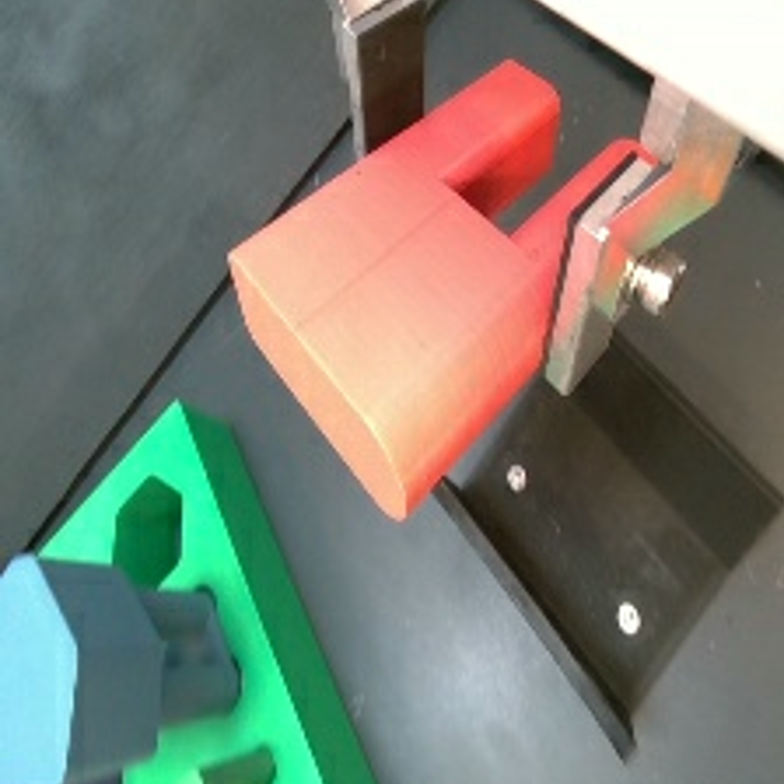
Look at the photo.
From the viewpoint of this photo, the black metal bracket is 28.3 centimetres away.
